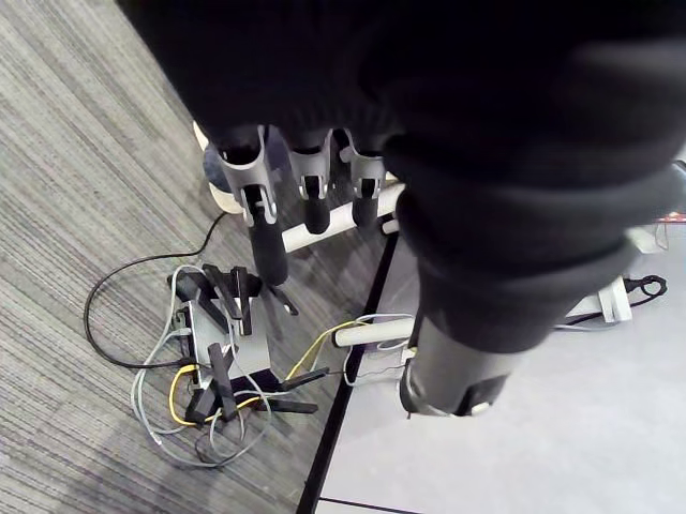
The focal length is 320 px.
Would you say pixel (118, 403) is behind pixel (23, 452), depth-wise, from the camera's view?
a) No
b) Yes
b
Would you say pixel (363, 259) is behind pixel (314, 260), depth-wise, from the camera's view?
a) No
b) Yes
b
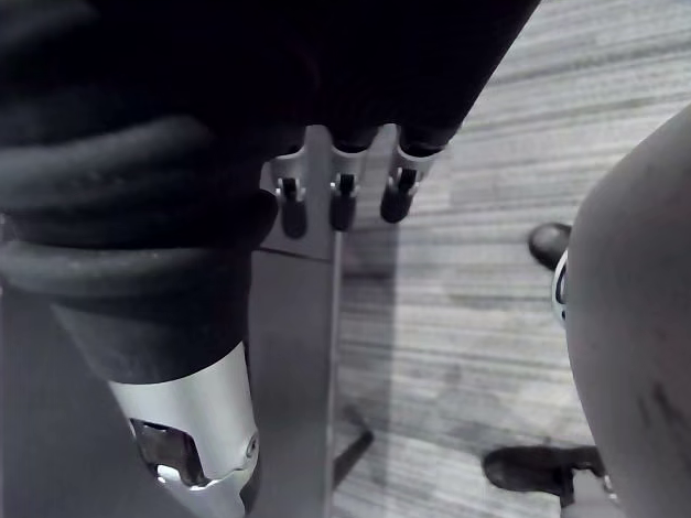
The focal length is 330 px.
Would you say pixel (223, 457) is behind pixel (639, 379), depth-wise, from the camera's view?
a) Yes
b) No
b
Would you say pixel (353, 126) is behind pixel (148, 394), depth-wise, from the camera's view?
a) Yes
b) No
a
